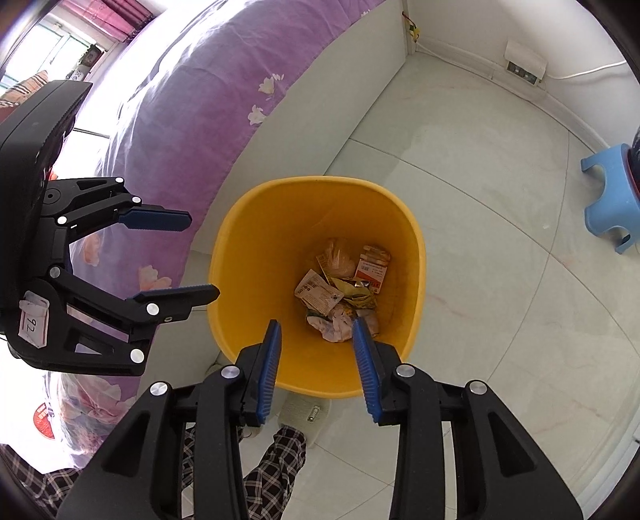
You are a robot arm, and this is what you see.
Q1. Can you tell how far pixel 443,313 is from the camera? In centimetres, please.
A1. Roughly 52 centimeters

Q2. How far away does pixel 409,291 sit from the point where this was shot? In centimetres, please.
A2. Roughly 25 centimeters

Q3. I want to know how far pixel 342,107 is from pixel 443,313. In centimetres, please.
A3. Roughly 56 centimeters

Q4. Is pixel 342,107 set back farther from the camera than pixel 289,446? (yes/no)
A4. Yes

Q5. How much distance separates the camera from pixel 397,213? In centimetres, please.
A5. Roughly 22 centimeters

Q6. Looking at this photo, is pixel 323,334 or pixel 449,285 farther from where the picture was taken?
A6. Pixel 449,285

